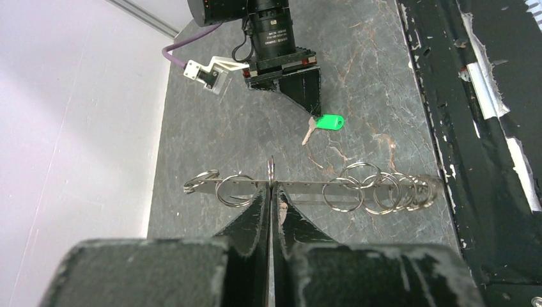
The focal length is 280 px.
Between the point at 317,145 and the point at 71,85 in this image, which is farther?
the point at 71,85

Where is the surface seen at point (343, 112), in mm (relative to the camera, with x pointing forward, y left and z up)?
(407, -100, 62)

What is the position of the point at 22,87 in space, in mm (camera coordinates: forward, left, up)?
(642, 593, 157)

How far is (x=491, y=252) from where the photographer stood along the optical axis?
25.4cm

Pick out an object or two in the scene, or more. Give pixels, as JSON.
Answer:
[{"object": "keyring", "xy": [271, 171]}]

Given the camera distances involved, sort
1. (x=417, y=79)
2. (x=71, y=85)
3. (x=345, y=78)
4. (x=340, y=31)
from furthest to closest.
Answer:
(x=71, y=85)
(x=340, y=31)
(x=345, y=78)
(x=417, y=79)

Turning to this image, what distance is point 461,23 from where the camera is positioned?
1.060ft

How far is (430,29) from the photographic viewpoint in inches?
13.75

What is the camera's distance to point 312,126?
439 millimetres

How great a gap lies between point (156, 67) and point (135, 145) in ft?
0.951

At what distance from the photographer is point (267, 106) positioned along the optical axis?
528 millimetres

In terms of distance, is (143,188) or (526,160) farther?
(143,188)

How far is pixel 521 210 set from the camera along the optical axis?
247mm

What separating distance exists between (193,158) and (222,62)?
14.07 inches

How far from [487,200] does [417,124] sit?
10.9cm

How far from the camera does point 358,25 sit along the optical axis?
42.9 cm

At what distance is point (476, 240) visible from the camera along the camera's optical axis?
0.264 m

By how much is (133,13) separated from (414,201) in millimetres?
998
